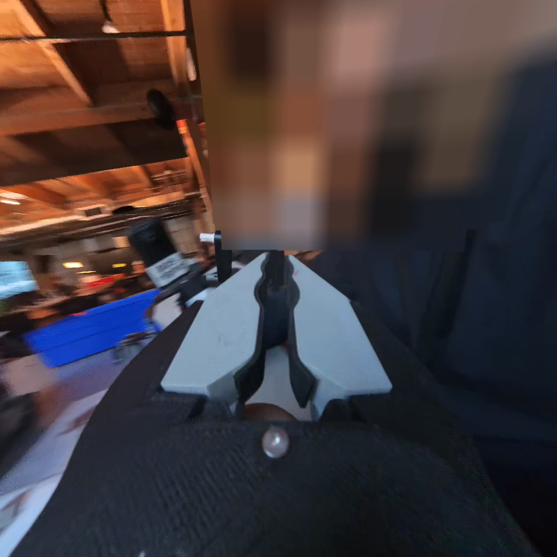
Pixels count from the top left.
From the camera's viewpoint, the closer of the surface at (470, 322) and the surface at (25, 104) is the surface at (470, 322).
From the camera, the surface at (127, 99) is more distant than the surface at (525, 530) by 3.14 m.
A string stretched from the surface at (127, 99) to the surface at (107, 140) would measure 0.64 m.
A straight line from the surface at (470, 322) to the surface at (455, 439) would be 0.22 m long.
Taking depth into account, the surface at (18, 167) and the surface at (525, 530) are 4.95 m apart.
